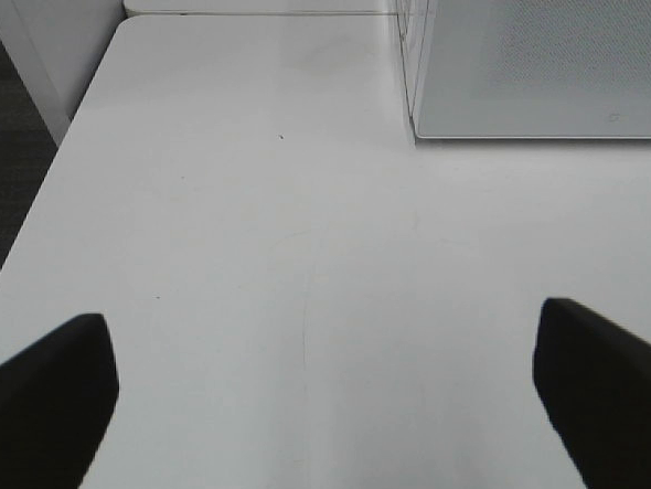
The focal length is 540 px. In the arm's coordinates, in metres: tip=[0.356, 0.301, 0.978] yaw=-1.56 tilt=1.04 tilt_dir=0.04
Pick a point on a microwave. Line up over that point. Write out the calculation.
Microwave: at (499, 68)
Spot straight below the gripper: below the picture
Error right in the picture: about 0.142 m
Error up in the picture: about 0.346 m
Picture right, in the arm's axes = (cos(yaw), sin(yaw)) = (cos(-1.56), sin(-1.56)) = (0.011, -1.000)
Picture up, in the arm's axes = (-sin(yaw), cos(yaw)) = (1.000, 0.011)
Move = error right * picture right + error up * picture up = 0.142 * (0.011, -1.000) + 0.346 * (1.000, 0.011) = (0.348, -0.138) m
New position = tip + move = (0.356, 0.301) + (0.348, -0.138) = (0.704, 0.163) m
Distance to move = sqrt(0.348^2 + (-0.138)^2) = 0.374 m
Already lined up (within 0.02 m)? 0.374 >= 0.02, so no
